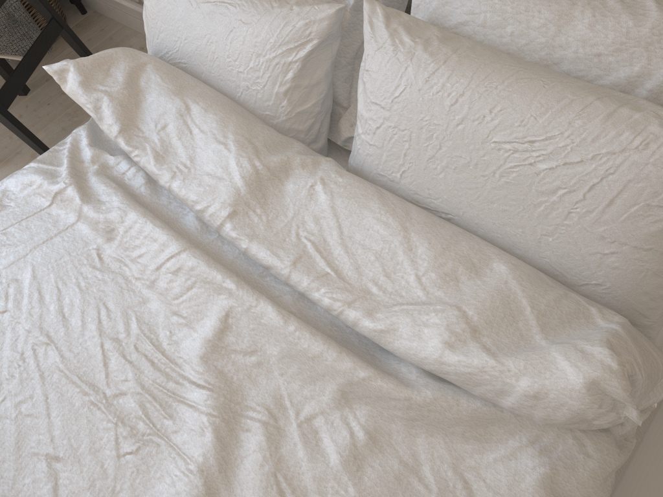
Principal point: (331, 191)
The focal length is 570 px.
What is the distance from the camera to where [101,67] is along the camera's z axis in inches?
42.8

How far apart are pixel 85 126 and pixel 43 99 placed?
44.6 inches

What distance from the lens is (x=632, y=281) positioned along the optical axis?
679 millimetres

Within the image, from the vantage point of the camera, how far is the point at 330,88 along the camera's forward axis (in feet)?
3.32

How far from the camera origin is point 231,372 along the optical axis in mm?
791

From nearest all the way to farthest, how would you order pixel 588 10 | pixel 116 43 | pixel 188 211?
1. pixel 588 10
2. pixel 188 211
3. pixel 116 43

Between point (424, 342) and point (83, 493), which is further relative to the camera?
point (83, 493)

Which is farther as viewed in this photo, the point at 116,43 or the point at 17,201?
the point at 116,43

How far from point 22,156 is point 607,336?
1.91m

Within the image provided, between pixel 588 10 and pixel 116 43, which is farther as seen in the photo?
pixel 116 43

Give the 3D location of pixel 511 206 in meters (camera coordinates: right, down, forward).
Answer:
(0.23, 0.02, 0.74)

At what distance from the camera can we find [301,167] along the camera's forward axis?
91 centimetres

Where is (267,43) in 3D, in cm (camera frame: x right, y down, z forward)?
(-11, -25, 96)

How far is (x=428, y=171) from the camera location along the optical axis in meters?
0.81

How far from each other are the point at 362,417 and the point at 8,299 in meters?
0.65

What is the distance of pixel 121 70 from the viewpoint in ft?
3.55

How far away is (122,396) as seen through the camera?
0.82m

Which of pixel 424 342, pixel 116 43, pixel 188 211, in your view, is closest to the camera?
pixel 424 342

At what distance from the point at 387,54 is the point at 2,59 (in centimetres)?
178

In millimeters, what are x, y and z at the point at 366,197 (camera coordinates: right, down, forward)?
(51, 10, 832)

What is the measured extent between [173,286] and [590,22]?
0.69 metres

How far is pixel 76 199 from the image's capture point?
1.02 metres

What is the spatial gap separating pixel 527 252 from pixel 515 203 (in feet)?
0.23
